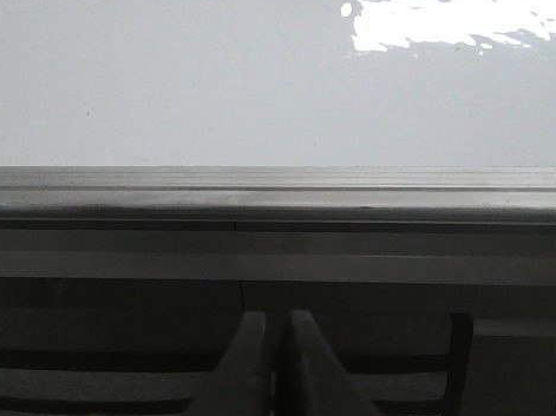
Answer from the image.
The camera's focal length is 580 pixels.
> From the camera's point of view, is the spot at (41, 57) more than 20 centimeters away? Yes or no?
yes
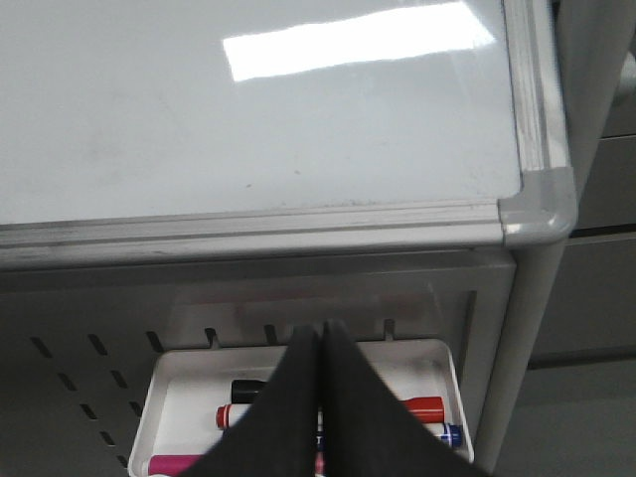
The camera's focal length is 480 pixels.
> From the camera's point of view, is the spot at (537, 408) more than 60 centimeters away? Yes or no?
yes
